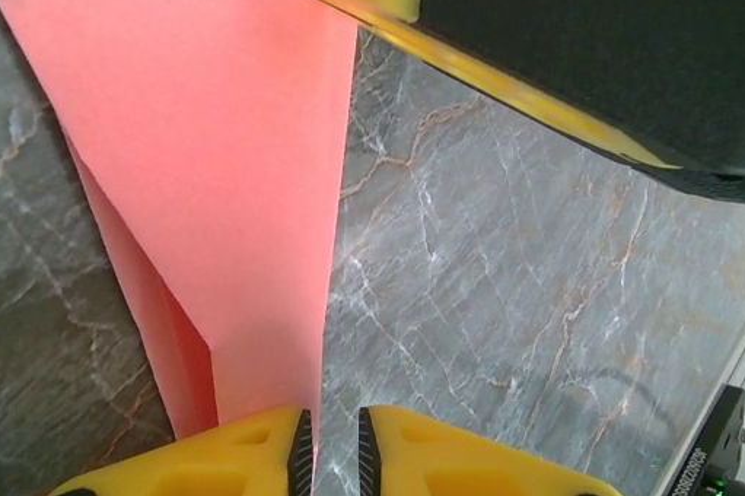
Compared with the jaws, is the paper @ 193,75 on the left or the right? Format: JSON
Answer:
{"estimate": "left"}
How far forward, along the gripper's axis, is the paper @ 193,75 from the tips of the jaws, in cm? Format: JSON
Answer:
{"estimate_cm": 1.2}
